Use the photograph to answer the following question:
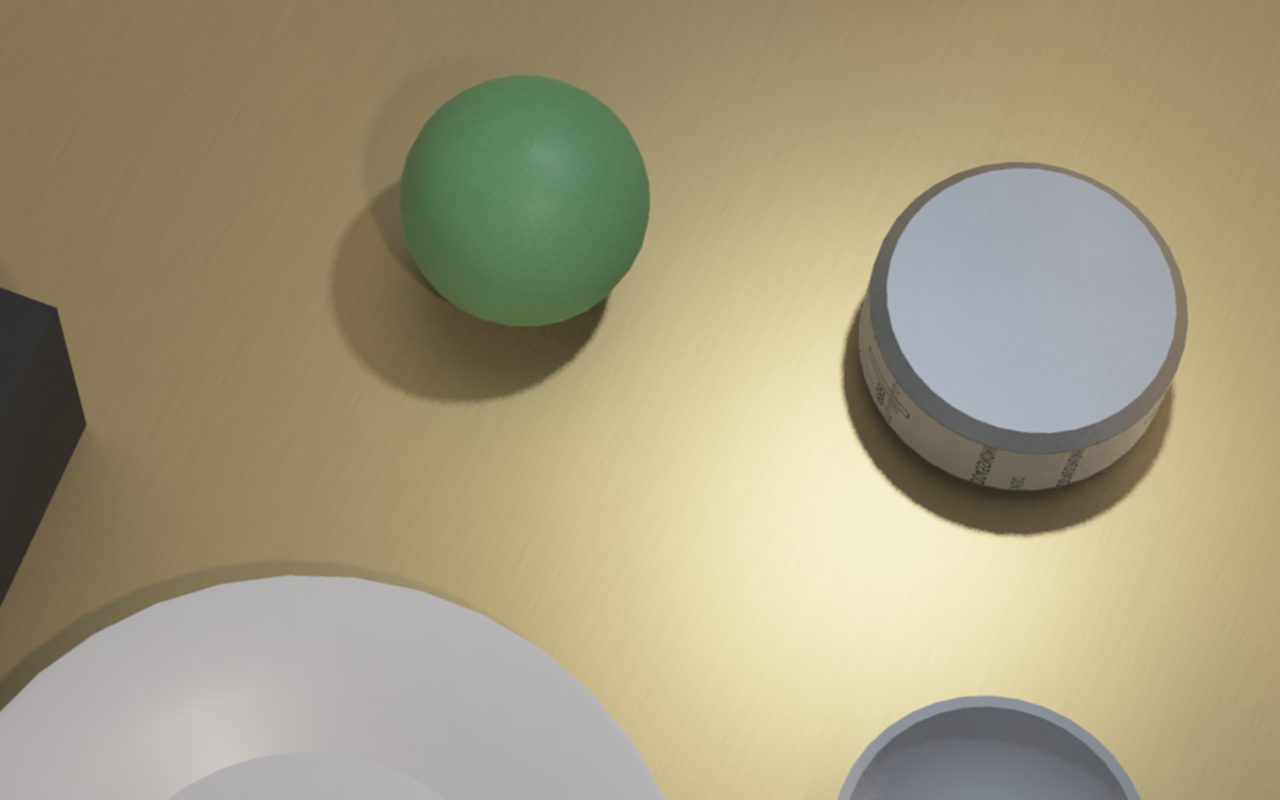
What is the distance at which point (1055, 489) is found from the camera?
0.908 meters

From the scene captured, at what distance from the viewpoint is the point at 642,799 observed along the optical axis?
0.849 metres

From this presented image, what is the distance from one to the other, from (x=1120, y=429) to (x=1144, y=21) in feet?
0.476

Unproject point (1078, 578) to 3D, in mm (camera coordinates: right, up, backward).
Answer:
(117, -48, -899)

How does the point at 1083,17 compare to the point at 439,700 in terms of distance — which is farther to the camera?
the point at 1083,17

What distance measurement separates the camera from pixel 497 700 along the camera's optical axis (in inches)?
33.93

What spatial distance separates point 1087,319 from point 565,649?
0.163 m

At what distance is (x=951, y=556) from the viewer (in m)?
0.899

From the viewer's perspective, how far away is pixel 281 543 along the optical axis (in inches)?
35.07

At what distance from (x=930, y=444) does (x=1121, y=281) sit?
6.7cm

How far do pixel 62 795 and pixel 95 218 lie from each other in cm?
16.7

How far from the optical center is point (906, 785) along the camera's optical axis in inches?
34.12

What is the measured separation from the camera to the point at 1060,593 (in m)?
0.897

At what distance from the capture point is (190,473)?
89.7 centimetres

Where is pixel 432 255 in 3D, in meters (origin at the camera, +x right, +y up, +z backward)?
(-0.054, 0.038, -0.879)

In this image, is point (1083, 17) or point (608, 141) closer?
point (608, 141)

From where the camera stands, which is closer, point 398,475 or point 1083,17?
point 398,475

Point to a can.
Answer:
[1022,325]
